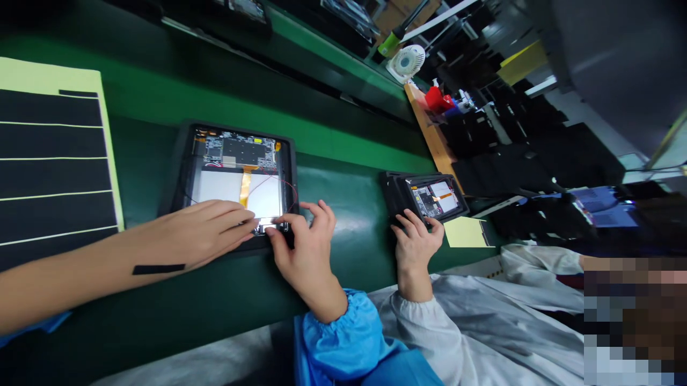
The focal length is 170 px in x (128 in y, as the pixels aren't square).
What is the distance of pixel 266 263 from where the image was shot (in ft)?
0.772

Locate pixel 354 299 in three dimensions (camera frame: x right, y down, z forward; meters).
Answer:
(0.026, 0.206, 0.236)

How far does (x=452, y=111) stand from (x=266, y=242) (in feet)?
3.797

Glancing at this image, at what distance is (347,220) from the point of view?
13.26 inches

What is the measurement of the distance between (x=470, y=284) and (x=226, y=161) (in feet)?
2.489

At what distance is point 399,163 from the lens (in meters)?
0.500

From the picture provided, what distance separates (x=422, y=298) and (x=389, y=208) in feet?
0.754

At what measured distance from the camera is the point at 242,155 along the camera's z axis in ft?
0.819

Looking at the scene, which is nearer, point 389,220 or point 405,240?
point 405,240

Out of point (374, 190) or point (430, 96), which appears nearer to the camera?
point (374, 190)

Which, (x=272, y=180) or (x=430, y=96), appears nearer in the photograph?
(x=272, y=180)

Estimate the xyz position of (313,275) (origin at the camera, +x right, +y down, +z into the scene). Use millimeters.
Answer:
(-27, 137, 201)

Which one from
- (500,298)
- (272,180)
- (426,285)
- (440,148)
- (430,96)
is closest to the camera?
(272,180)

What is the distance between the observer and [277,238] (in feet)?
0.736

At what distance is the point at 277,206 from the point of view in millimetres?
254

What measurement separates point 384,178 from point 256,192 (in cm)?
29.6

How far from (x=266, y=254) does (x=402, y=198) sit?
306mm

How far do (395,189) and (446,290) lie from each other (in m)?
0.437

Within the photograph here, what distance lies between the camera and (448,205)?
0.445 meters

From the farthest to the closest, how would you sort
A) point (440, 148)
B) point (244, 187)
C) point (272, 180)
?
point (440, 148)
point (272, 180)
point (244, 187)

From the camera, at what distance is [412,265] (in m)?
0.330

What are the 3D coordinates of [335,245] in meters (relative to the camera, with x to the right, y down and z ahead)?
(-0.001, 0.134, 0.304)

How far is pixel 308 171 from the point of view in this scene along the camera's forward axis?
0.325 meters
